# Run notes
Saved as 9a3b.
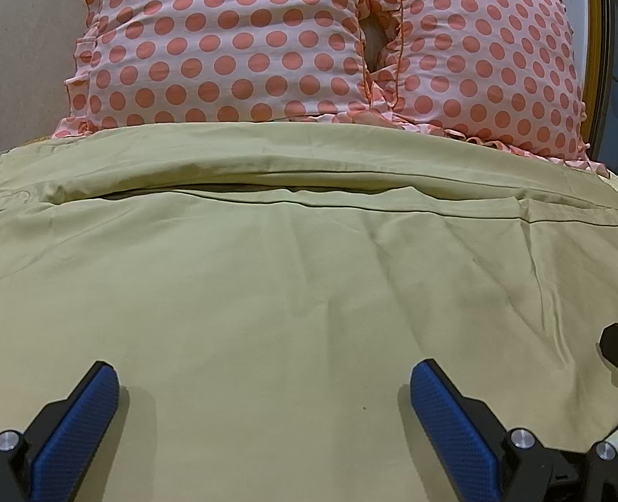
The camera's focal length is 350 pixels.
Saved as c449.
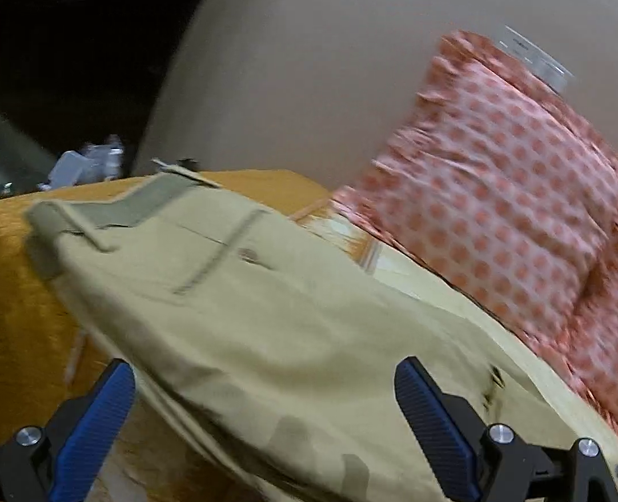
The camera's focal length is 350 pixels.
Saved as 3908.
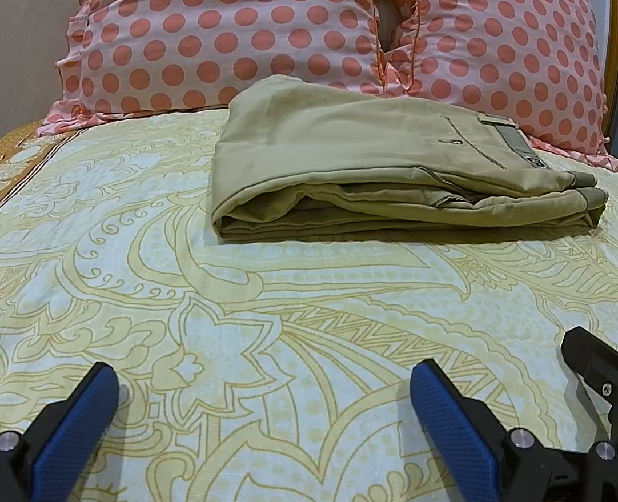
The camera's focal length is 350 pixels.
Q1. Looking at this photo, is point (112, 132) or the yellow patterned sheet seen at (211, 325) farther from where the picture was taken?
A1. point (112, 132)

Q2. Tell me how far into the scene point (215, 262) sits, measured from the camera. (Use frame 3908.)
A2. ~6.4 inches

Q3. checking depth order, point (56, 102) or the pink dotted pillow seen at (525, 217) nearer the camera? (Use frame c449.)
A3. the pink dotted pillow seen at (525, 217)

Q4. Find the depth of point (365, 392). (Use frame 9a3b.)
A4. ~4.3 inches

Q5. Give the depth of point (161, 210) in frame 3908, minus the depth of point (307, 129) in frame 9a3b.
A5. -5.1 inches

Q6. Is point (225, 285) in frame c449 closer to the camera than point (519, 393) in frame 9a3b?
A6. no

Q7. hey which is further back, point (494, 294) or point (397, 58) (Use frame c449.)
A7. point (397, 58)

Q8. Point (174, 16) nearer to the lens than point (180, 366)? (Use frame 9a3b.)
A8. no

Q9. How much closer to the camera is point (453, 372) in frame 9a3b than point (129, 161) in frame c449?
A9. 21.9 inches

